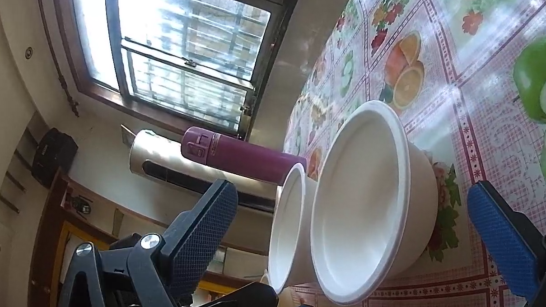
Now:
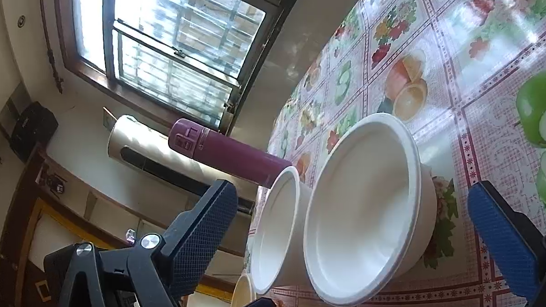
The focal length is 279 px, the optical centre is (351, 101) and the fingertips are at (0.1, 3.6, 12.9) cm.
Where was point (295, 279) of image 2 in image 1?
[308, 277]
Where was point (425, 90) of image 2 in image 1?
[422, 71]
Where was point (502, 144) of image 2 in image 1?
[502, 123]
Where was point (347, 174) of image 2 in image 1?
[348, 167]
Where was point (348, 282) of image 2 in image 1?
[352, 279]
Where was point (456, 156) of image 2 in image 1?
[456, 139]
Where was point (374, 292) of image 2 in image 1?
[372, 289]
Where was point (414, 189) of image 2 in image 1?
[402, 179]
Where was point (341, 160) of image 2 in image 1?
[341, 154]
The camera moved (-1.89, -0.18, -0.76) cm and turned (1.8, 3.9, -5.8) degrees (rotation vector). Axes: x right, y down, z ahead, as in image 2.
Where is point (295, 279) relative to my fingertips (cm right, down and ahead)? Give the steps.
In image 1: (308, 277)
Lens distortion: noticeable, but triangulation still works here
Corrected for the turn = (308, 277) rotated by (-1.8, -3.9, 5.8) degrees = (268, 286)
Disparity in x = 268 - 295 = -27 px
Pixels from centre = 268 - 351 = -83 px
Depth = (focal length · move right - pixels from centre · move ahead) / disparity = (279 · (-1.89) - (-83) · (-0.76)) / (-27) = (-527.31 - 63.08) / (-27) = -590.39 / (-27) = 21.9 cm
Right of the camera ≈ -5.3 cm
Down from the camera ≈ 16.7 cm
From the fingertips = (right, down, depth) - fingertips = (-5.3, 16.7, 21.9) - (0.1, 3.6, 12.9) = (-5.4, 13.1, 9.0) cm
Between the fingers? no
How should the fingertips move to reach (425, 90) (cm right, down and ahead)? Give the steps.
In image 1: (422, 71)
Lens distortion: small
Corrected for the turn = (422, 71) rotated by (-1.8, -3.9, 5.8) degrees = (404, 86)
Disparity in x = 404 - 425 = -21 px
Pixels from centre = 404 - 351 = 53 px
Depth = (focal length · move right - pixels from centre · move ahead) / disparity = (279 · (-1.89) - 53 · (-0.76)) / (-21) = (-527.31 - (-40.28)) / (-21) = -487.03 / (-21) = 23.2 cm
Right of the camera ≈ 6.3 cm
Down from the camera ≈ -1.0 cm
From the fingertips = (right, down, depth) - fingertips = (6.3, -1.0, 23.2) - (0.1, 3.6, 12.9) = (6.2, -4.6, 10.3) cm
Between the fingers? no
